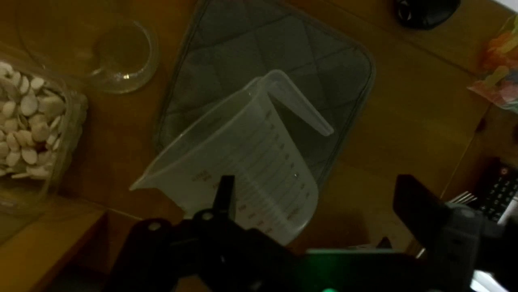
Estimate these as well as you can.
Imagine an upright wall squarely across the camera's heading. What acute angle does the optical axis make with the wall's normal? 78°
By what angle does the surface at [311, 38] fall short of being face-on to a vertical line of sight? 3°
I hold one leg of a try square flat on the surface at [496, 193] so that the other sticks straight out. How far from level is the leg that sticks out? 85°
